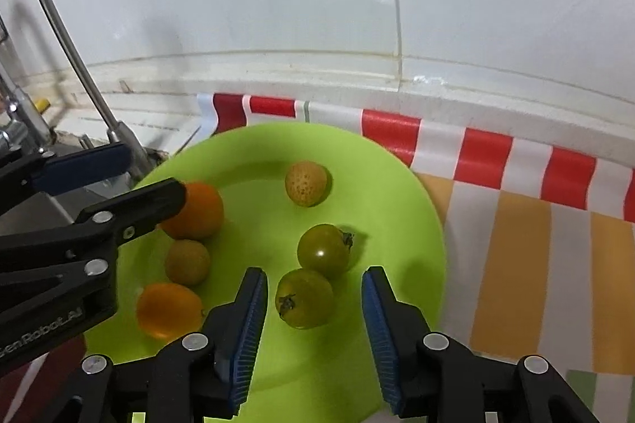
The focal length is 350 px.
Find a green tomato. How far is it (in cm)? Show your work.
Location: (323, 249)
Edges: (301, 238), (349, 260)
Size in the image = √((349 − 301)² + (260 − 238)²) = 53 px
True size ≈ 2.6 cm
Depth = focal length × true size ÷ size in the image = 350 × 2.6 ÷ 53 = 17.2 cm
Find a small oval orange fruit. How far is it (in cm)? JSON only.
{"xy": [201, 217], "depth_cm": 19.1}
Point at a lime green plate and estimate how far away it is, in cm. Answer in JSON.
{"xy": [313, 386], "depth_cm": 13.5}
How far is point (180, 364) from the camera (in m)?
0.067
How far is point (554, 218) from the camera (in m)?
0.180
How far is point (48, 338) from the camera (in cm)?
6.8
